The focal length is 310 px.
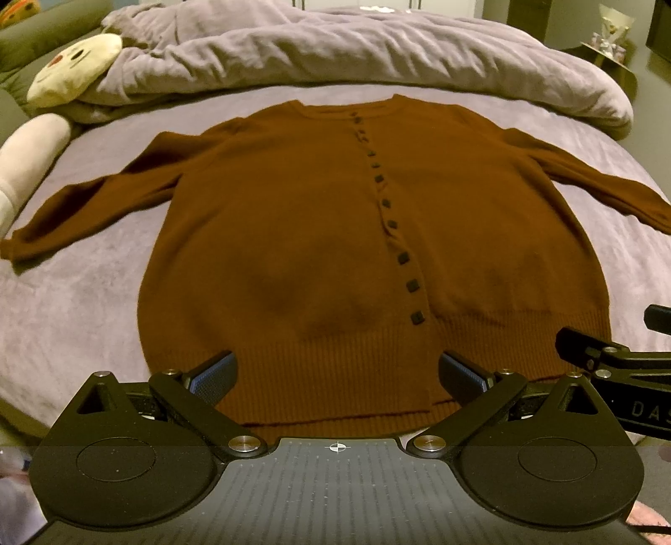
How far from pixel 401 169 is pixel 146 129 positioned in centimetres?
52.3

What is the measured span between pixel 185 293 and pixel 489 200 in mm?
332

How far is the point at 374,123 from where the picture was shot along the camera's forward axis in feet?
1.455

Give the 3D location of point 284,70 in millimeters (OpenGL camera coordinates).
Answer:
(-113, 445, -566)

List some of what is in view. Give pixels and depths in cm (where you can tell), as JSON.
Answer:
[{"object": "brown cardigan", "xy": [318, 235], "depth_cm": 29.2}, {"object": "cream plush pillow", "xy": [77, 69]}]

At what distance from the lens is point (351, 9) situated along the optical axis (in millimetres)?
951

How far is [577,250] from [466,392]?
29.6 centimetres

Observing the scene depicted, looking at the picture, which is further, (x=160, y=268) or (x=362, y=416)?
(x=160, y=268)

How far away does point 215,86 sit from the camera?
0.575 metres

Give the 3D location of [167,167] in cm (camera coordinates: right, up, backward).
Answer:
(-24.1, 15.6, -38.2)

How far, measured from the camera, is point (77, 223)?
324 mm

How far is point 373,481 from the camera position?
50 millimetres

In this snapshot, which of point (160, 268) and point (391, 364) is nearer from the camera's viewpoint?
point (391, 364)

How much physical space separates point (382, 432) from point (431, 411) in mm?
38

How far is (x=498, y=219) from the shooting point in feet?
0.986

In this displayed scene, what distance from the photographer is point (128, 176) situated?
38.4 centimetres

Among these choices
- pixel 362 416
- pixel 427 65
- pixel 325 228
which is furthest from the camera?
pixel 427 65

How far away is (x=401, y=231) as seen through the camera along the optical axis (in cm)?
29.1
